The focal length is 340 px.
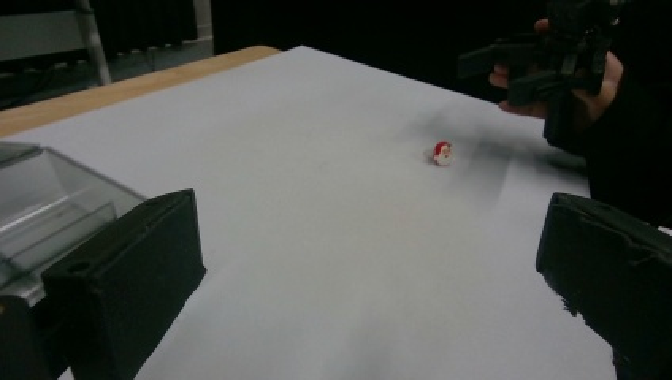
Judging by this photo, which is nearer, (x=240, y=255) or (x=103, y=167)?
(x=240, y=255)

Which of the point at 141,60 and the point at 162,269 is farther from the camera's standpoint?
the point at 141,60

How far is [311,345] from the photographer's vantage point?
19.3 cm

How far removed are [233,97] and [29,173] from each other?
0.25 meters

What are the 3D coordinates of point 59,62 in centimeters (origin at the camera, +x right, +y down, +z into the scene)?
(-134.1, -62.0, 165.9)

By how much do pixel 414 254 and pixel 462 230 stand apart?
0.06 m

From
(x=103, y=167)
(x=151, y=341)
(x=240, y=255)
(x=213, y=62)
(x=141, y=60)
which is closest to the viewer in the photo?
(x=151, y=341)

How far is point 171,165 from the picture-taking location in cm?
30.7

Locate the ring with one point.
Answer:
(442,154)

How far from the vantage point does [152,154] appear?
31.7 cm

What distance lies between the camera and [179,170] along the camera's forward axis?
30.3cm

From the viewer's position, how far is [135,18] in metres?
2.03

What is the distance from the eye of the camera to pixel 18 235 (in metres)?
0.22

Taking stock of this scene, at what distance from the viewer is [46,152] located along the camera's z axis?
0.23 m

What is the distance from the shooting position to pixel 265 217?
0.888 ft

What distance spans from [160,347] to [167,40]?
2.54 meters

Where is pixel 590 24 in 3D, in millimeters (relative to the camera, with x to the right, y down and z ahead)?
(237, -153, 315)

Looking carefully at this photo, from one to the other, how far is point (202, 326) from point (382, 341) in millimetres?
104
